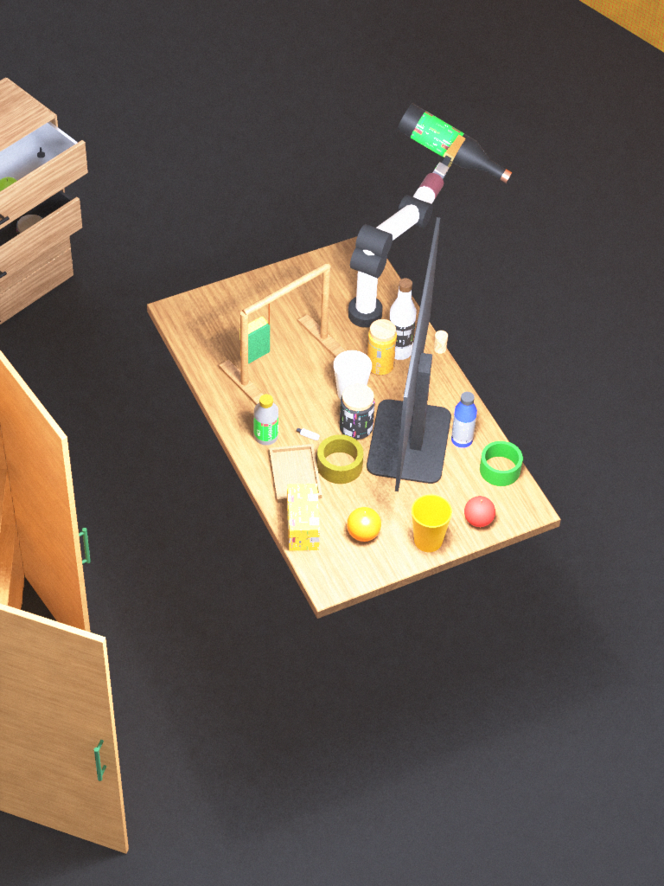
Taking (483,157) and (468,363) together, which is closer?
(483,157)

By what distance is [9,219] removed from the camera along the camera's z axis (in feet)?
17.783

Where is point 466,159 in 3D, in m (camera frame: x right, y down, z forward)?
(0.331, -0.698, 4.909)

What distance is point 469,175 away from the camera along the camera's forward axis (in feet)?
20.777

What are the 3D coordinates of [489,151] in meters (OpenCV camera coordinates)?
(0.507, -0.935, 6.402)

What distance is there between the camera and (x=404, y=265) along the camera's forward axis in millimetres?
6082

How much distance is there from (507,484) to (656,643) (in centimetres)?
103.9

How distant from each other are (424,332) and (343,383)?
243 millimetres

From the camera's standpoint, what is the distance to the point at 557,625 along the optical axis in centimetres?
528.7

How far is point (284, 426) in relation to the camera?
4.533 meters

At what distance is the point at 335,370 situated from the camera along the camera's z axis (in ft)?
14.799

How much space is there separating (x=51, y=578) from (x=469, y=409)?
1.289 meters

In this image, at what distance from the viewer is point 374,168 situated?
6.340m

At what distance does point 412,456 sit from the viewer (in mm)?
4479

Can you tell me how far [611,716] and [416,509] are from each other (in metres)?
1.136

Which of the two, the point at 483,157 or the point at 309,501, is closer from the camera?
the point at 309,501

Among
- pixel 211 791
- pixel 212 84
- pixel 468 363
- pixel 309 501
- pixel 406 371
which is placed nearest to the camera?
pixel 309 501
